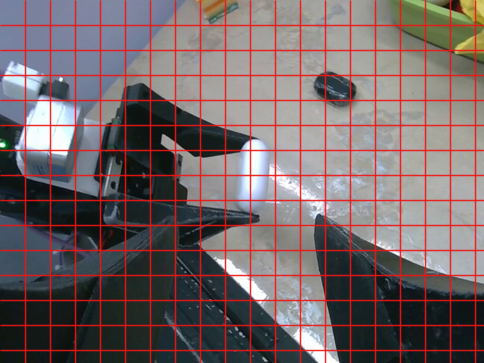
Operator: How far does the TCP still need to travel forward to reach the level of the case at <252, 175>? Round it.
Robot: 0.08 m
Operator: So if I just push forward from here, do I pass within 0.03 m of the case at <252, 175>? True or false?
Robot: false
